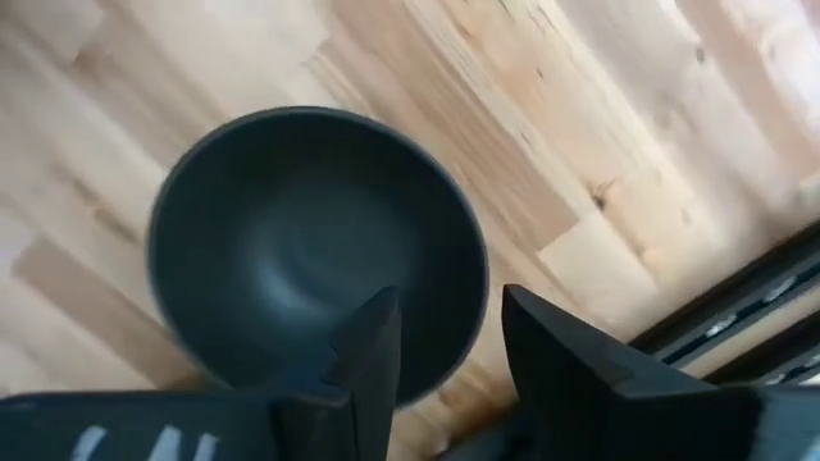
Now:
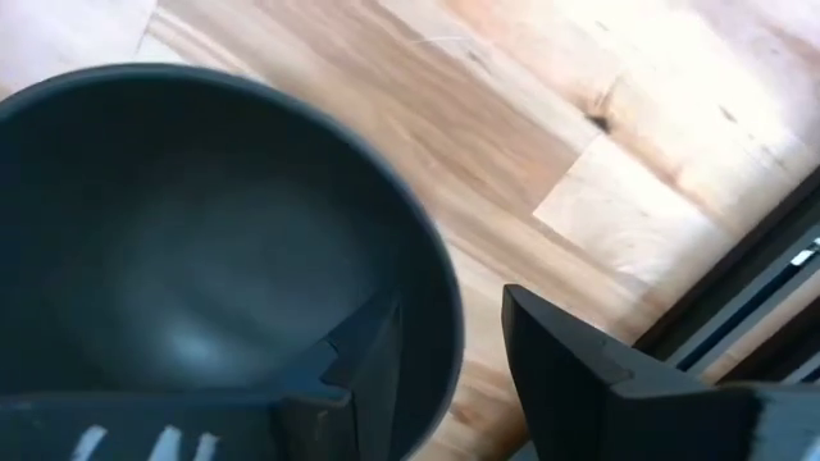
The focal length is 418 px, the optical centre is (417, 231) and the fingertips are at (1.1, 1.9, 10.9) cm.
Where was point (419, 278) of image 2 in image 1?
[455, 277]
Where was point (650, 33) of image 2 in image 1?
[646, 151]
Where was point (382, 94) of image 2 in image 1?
[451, 142]
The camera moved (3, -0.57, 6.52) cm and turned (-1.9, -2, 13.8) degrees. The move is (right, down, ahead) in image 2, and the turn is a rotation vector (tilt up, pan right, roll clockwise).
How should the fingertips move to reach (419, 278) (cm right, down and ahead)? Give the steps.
In image 1: (455, 277)
Lens distortion: small
Without the rotation = (455, 277) rotated by (1.9, 2, -13.8) degrees = (478, 251)
Disparity in x = 478 - 419 = 59 px
Pixels from centre = 478 - 417 = 61 px
Depth = (focal length · move right - pixels from centre · move ahead) / disparity = (418 · 3 - 61 · 6.52) / 59 = (1254 - 397.72) / 59 = 856.28 / 59 = 14.5 cm
Right of the camera = (x - centre x) · depth / focal length = (419 - 417) · 14.5 / 418 = 0.1 cm
Down from the camera = (y - centre y) · depth / focal length = (278 - 231) · 14.5 / 418 = 1.6 cm
Offset = (right, down, depth) - fingertips = (0.1, 1.6, 14.5) - (1.1, 1.9, 10.9) = (-1.0, -0.3, 3.6) cm
Between the fingers? no
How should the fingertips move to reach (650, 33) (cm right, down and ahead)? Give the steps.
In image 1: (646, 151)
Lens distortion: small
Without the rotation = (646, 151) rotated by (1.9, 2, -13.8) degrees = (639, 79)
Disparity in y = 79 - 33 = 46 px
Pixels from centre = 79 - 231 = -152 px
Depth = (focal length · move down - pixels from centre · move ahead) / disparity = (418 · (-0.57) - (-152) · 6.52) / 46 = (-238.26 - (-991.04)) / 46 = 752.78 / 46 = 16.4 cm
Right of the camera ≈ 9.3 cm
Down from the camera ≈ -7.8 cm
Offset = (right, down, depth) - fingertips = (9.3, -7.8, 16.4) - (1.1, 1.9, 10.9) = (8.2, -9.7, 5.5) cm
Between the fingers? no
